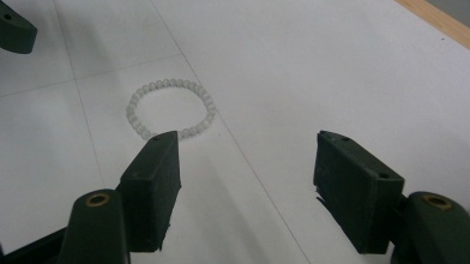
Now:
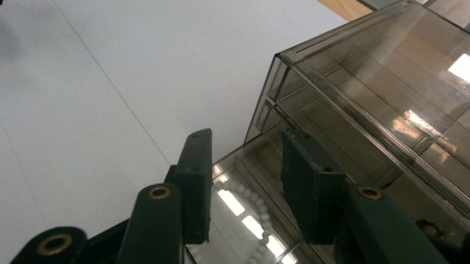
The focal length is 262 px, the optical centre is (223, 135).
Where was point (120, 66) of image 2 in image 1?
[233, 102]
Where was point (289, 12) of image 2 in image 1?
[429, 56]
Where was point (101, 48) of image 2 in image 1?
[210, 76]
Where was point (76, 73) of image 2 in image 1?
[182, 104]
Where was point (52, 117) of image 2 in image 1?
hidden
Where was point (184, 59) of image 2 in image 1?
[308, 102]
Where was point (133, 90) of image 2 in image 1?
[250, 137]
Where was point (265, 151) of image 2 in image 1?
hidden
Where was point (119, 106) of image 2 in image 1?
[234, 156]
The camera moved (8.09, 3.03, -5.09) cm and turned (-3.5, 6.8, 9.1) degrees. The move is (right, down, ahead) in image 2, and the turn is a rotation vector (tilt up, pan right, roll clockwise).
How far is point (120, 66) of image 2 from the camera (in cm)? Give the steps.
In image 1: (233, 102)
Lens distortion: small
Without the rotation = (233, 102) rotated by (3.5, -6.8, -9.1) degrees = (195, 87)
Parallax in x = 195 − 120 = 75 px
Pixels from centre = 195 − 223 = -28 px
Depth = (focal length × move right − pixels from centre × move ahead) ÷ parallax = (262 × 8.09 − (-28) × (-5.09)) ÷ 75 = (2119.58 − 142.52) ÷ 75 = 1977.06 ÷ 75 = 26.4 cm
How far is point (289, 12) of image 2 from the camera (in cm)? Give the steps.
In image 1: (429, 56)
Lens distortion: small
Without the rotation = (429, 56) rotated by (3.5, -6.8, -9.1) degrees = (372, 17)
Parallax in x = 372 − 289 = 83 px
Pixels from centre = 372 − 223 = 149 px
Depth = (focal length × move right − pixels from centre × move ahead) ÷ parallax = (262 × 8.09 − 149 × (-5.09)) ÷ 83 = (2119.58 − (-758.41)) ÷ 83 = 2877.99 ÷ 83 = 34.7 cm
